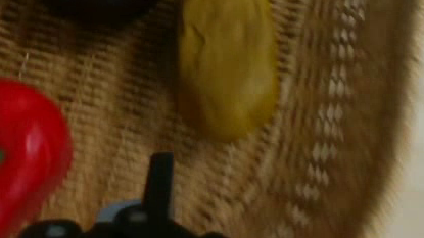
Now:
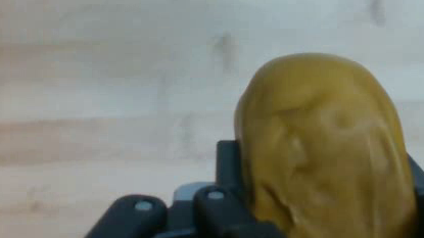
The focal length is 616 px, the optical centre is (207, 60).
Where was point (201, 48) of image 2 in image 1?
out of view
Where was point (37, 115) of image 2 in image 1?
hidden
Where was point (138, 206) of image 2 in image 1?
on the gripper
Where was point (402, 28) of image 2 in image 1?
out of view
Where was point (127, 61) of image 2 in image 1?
out of view
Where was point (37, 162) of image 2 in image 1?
hidden
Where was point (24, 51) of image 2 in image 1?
out of view
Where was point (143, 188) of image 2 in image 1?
out of view
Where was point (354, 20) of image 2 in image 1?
out of view
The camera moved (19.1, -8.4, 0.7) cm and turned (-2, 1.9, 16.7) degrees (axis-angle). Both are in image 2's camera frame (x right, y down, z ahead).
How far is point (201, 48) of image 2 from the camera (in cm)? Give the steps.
In image 1: out of view, so can't triangulate
Depth ≈ 37.7 cm
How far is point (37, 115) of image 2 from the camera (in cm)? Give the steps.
In image 1: hidden, so can't triangulate
Depth ≈ 36.3 cm
